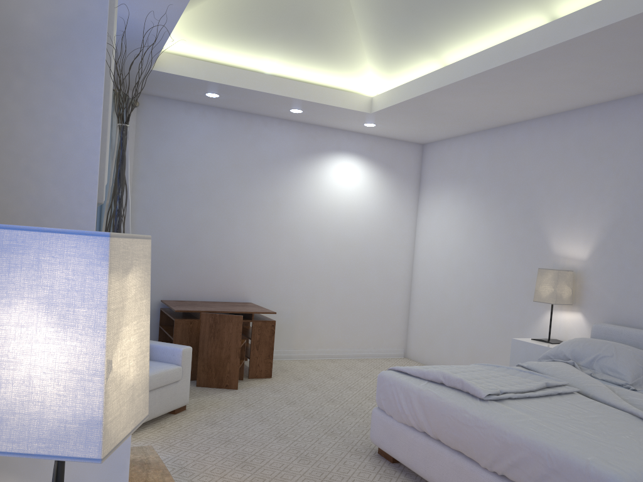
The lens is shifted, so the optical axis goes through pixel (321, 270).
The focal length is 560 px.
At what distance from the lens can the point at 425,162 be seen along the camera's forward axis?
640 cm

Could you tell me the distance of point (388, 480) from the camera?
2.96 m

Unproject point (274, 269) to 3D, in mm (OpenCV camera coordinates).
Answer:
(-487, -14, 5789)

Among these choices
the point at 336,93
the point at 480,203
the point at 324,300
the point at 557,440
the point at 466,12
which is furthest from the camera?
the point at 324,300

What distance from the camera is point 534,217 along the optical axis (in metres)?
4.88

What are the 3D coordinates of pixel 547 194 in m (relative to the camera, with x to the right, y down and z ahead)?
(1.94, -0.66, 4.76)

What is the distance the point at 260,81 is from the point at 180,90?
0.75m

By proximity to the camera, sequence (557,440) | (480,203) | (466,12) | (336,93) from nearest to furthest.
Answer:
(557,440)
(466,12)
(336,93)
(480,203)

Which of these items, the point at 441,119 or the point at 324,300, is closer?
the point at 441,119

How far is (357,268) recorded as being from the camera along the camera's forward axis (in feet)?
20.4

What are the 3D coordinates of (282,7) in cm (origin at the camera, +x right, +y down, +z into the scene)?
(-30, -205, 433)

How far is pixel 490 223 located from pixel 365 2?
233 cm

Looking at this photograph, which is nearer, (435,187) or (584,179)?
(584,179)

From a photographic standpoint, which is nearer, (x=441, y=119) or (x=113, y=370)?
(x=113, y=370)

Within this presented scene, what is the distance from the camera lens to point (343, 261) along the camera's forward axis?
6123 mm

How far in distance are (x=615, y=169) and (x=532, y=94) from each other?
85 centimetres

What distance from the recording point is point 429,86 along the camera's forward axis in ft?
14.4

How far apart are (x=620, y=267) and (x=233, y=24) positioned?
3.50 meters

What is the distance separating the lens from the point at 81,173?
1263mm

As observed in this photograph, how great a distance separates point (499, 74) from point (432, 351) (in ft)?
10.4

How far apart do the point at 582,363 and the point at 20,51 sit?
3673 mm

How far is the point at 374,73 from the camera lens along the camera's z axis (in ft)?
16.6

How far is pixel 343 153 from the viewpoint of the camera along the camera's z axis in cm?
603
